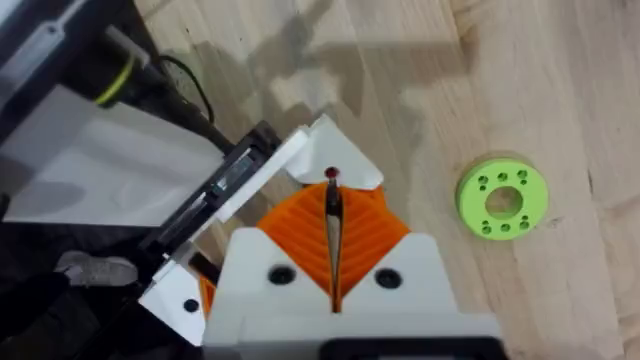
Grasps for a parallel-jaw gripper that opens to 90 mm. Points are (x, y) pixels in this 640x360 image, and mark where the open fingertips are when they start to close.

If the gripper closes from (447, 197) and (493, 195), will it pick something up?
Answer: Yes

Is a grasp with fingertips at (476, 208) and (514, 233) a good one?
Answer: No

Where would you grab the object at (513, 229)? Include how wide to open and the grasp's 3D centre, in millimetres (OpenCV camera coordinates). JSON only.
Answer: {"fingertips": [[499, 194], [537, 159]], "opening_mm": 51, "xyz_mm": [205, 2, 387]}

